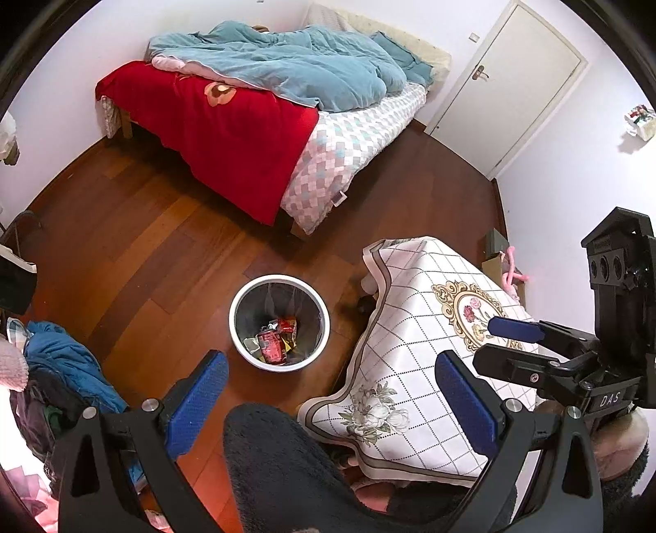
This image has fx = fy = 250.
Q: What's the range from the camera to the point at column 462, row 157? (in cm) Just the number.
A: 219.5
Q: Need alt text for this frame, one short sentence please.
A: A gripper's-eye view of a bedroom with a wooden floor, an unmade bed and a bin.
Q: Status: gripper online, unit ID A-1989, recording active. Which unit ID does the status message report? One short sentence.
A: The status message reports unit ID A-1989.
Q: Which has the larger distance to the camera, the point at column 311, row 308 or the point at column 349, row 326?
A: point at column 349, row 326
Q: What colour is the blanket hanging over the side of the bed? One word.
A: Red
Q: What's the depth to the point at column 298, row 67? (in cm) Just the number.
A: 60.5
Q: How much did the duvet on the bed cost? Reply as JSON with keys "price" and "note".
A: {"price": null, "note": "can't tell the duvet's price from a photo"}
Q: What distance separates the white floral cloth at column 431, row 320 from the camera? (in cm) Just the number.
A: 51.0
